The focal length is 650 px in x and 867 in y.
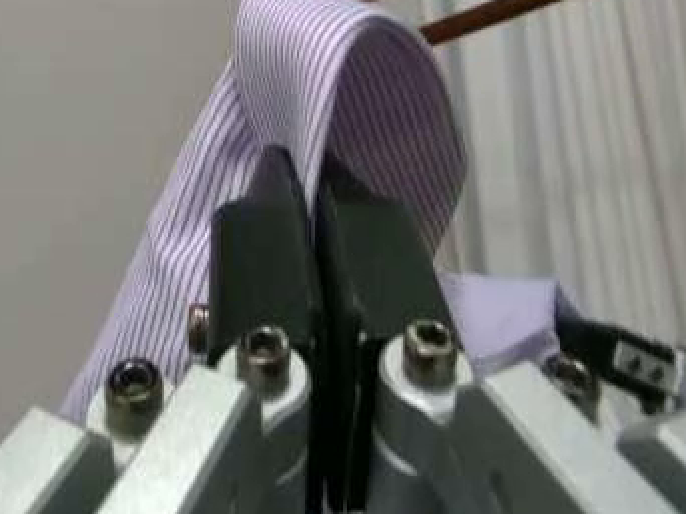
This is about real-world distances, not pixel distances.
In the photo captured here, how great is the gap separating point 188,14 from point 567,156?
0.856m

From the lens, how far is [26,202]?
0.589 metres

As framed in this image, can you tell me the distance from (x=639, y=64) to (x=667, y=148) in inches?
5.12

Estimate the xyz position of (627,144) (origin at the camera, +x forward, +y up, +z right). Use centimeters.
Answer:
(133.2, 16.6, 53.8)

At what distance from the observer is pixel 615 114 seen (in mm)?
1337

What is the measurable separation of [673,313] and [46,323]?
115.2 centimetres

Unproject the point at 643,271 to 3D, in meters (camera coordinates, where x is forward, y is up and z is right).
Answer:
(1.329, -0.017, 0.558)

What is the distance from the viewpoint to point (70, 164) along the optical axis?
632 mm

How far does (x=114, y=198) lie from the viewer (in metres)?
0.672

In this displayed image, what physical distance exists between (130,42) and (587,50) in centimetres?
96.3

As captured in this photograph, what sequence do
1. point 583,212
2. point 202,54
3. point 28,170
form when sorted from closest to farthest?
point 28,170
point 202,54
point 583,212

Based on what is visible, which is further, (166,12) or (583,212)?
(583,212)

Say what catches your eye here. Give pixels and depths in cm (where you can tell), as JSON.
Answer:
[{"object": "white curtain", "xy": [639, 152], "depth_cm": 132.8}, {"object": "striped cloth", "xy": [342, 90]}]

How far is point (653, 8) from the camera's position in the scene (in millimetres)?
1309

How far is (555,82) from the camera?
1365 millimetres

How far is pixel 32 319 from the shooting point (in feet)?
1.914

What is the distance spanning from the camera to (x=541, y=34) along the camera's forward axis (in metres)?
1.364
